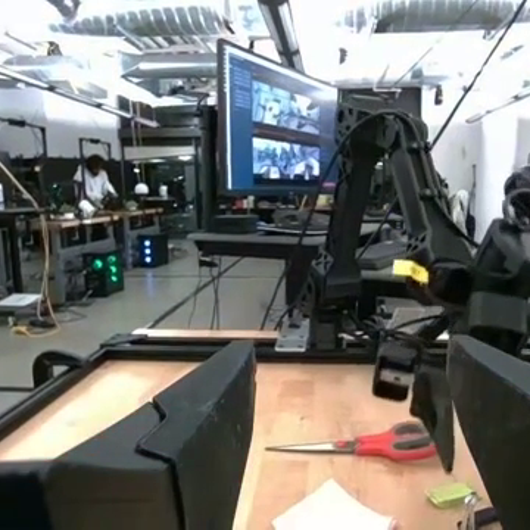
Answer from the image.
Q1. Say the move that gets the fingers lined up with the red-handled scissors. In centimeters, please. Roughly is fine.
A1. 9 cm right / 29 cm down.

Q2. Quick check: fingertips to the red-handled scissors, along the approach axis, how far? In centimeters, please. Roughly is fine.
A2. 31 cm.

